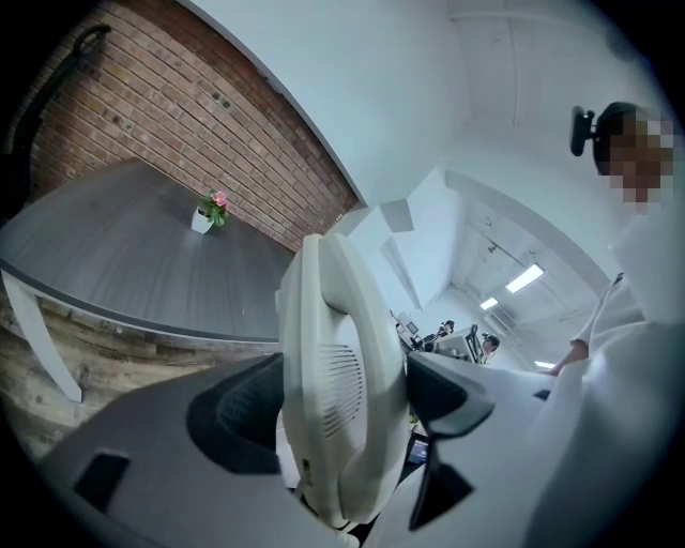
Measured from the camera, the spot at pixel (200,356) is 17 inches away.
The spot at pixel (280,177) is at a depth of 33 inches.
With the spot at pixel (213,341) set to zero depth, the spot at pixel (396,293) sits at 110 inches.
The distance between the lens and the spot at pixel (288,402) is 3 inches.
The spot at pixel (226,225) is at a depth of 26 inches.
